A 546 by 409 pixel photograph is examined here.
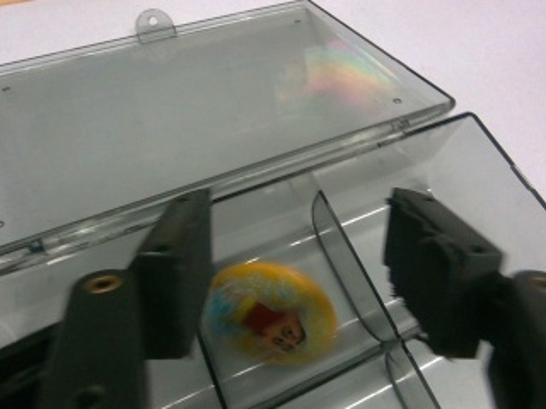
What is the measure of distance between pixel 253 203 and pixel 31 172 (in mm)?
101

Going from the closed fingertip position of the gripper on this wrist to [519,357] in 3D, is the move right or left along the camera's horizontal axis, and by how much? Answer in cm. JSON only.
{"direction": "right", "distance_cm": 3.1}

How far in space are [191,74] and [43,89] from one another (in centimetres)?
7.2

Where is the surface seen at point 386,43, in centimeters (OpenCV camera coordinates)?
(6.6, -9.5, 21.8)

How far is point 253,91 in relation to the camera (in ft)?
0.623

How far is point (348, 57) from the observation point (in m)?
0.209

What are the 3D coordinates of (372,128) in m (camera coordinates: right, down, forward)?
(0.037, -0.028, 0.136)

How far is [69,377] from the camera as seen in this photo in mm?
47

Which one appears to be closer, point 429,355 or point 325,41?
point 429,355

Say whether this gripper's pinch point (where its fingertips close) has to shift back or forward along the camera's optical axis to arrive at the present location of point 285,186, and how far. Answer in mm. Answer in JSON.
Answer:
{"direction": "forward", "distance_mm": 22}

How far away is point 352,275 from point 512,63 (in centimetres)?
17.8

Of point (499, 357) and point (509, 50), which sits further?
point (509, 50)

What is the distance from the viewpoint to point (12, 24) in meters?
0.198

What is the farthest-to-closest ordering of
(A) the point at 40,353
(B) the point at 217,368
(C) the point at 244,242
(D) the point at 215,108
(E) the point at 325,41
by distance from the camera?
1. (E) the point at 325,41
2. (D) the point at 215,108
3. (C) the point at 244,242
4. (B) the point at 217,368
5. (A) the point at 40,353

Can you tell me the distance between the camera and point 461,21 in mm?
233

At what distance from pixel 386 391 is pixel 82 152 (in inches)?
6.25

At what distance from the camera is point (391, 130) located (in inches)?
5.38

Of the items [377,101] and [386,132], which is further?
[377,101]

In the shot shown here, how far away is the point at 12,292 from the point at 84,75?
11.7 cm

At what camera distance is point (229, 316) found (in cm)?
13.3

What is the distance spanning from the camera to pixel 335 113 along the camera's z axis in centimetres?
18.8

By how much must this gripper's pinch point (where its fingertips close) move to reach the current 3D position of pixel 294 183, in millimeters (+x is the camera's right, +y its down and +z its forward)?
(0, -10, 23)

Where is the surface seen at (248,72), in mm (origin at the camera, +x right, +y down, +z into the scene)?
(-13, -70, 196)

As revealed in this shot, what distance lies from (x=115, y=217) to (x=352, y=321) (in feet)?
0.298

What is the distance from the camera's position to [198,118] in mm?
178

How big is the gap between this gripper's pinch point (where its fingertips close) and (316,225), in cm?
4.3

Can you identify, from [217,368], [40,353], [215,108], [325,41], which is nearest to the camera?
[40,353]
